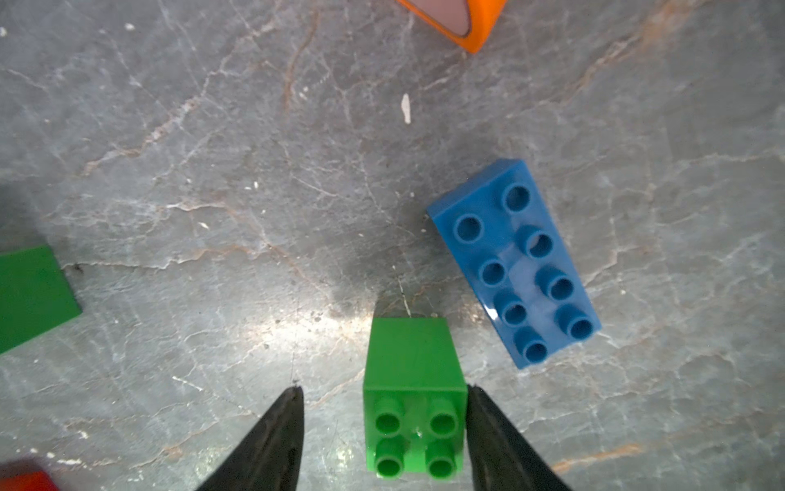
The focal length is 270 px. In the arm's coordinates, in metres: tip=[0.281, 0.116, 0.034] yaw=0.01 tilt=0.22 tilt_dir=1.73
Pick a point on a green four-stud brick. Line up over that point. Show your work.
Green four-stud brick: pixel (415, 382)
Going straight down, the gripper lands at: (386, 401)
Offset right in the picture ≈ 0.009 m
Offset up in the picture ≈ 0.012 m
Picture right, in the arm's axes = (cos(yaw), sin(yaw)) = (cos(0.01), sin(0.01)) = (1.000, 0.010)
Picture up, in the arm's axes = (-sin(yaw), cos(yaw)) = (-0.010, 1.000)
Move = offset right * picture right + offset up * picture up = 0.009 * (1.000, 0.010) + 0.012 * (-0.010, 1.000) = (0.009, 0.012) m
Goal = tip + move = (0.281, 0.116) + (0.009, 0.012) = (0.290, 0.128) m
Length of the move = sqrt(0.009^2 + 0.012^2) = 0.015 m
Lined up before moving (within 0.02 m)? 0.015 < 0.02, so yes
